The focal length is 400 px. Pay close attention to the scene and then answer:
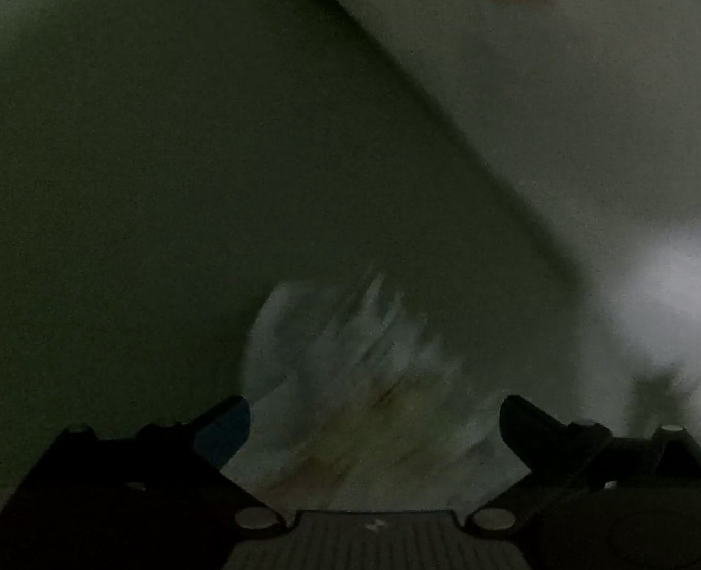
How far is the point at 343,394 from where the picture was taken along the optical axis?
24.2 centimetres

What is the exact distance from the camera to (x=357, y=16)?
343mm

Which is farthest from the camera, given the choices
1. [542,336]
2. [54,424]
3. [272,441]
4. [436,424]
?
[542,336]

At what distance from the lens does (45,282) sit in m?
0.15

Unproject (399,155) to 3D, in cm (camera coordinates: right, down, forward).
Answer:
(4.1, -11.0, 33.0)

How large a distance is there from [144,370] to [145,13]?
0.24m

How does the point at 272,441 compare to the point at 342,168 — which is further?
the point at 342,168

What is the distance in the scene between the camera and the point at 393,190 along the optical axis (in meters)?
0.31

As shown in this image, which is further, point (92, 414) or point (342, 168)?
point (342, 168)

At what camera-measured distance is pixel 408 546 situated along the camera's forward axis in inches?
2.02

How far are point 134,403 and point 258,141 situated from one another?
17.4cm

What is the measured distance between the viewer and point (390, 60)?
361mm

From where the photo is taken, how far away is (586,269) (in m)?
0.49

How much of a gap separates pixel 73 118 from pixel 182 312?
13.1 cm

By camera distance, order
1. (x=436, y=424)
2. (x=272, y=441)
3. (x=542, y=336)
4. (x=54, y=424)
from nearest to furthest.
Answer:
(x=54, y=424) → (x=272, y=441) → (x=436, y=424) → (x=542, y=336)

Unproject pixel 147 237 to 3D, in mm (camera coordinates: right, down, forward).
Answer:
(-107, -25, 193)

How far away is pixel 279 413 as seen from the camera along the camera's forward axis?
0.704 feet

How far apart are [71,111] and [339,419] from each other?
24.5 centimetres

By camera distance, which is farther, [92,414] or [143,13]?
[143,13]

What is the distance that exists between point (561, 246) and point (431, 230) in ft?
0.83

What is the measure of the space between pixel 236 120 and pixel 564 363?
43.2cm

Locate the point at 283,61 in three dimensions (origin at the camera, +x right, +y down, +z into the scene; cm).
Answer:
(-5.4, -17.2, 27.6)

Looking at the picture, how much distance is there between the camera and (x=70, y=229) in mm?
167
